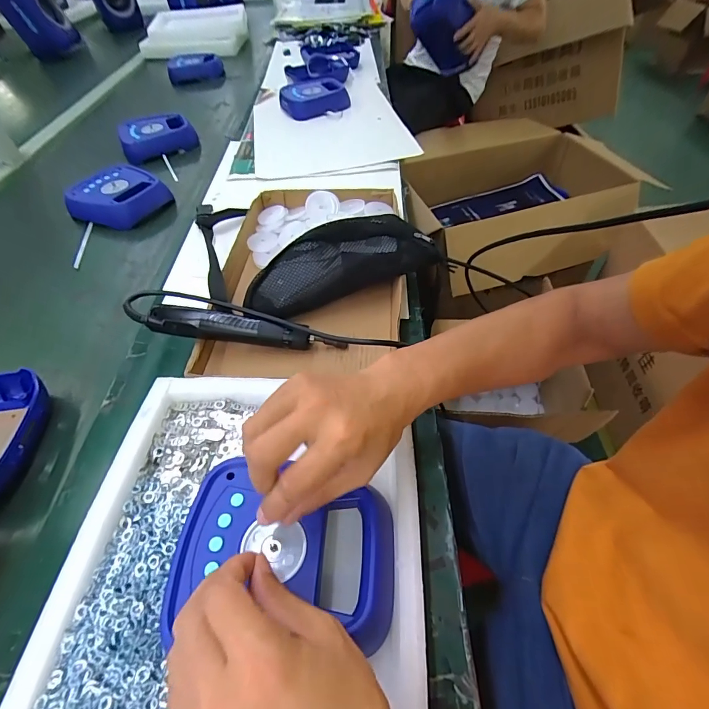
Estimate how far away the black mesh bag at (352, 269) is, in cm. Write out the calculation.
Edge pixels: (243, 306), (427, 237)
Actual span ≈ 28.2 cm
Apparent span = √((427 − 243)² + (306 − 237)²) = 197 px
Focal length ≈ 380 px
Distance = focal length × actual span ÷ apparent span = 380 × 28.2 ÷ 197 = 54.4 cm
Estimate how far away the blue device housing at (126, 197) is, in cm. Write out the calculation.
Edge pixels: (74, 219), (157, 178)
Actual span ≈ 18.5 cm
Apparent span = √((157 − 74)² + (219 − 178)²) = 93 px
Distance = focal length × actual span ÷ apparent span = 380 × 18.5 ÷ 93 = 75.6 cm
